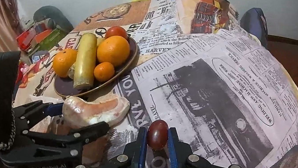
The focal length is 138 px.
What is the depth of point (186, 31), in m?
0.285
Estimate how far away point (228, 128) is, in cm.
13.7
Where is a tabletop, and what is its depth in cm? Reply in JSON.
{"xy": [226, 89], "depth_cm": 16.6}
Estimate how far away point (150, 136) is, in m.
0.119
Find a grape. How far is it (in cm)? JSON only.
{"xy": [157, 134], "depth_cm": 11.6}
